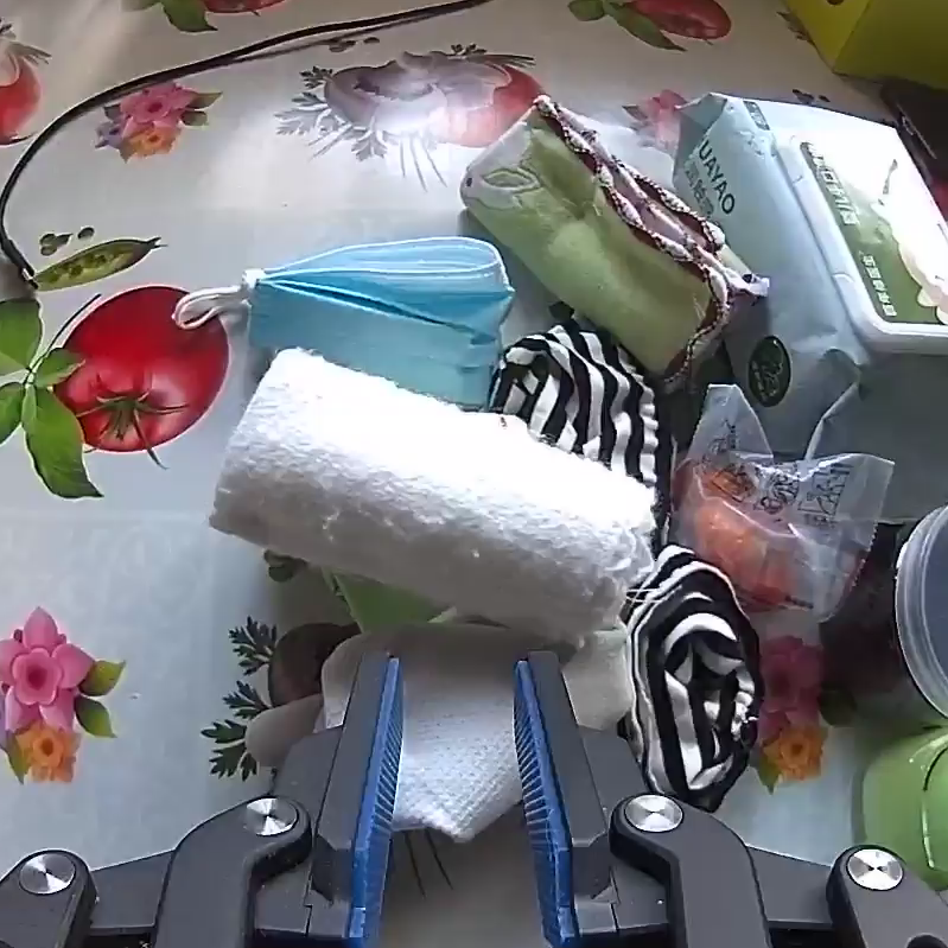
The longest measurement of the white towel near 352,472 is around 10.2cm.
For the white towel near 352,472, the width is 4.5cm.
As the crow flies, the white towel near 352,472 to the blue face mask near 412,312 is 8.0cm.
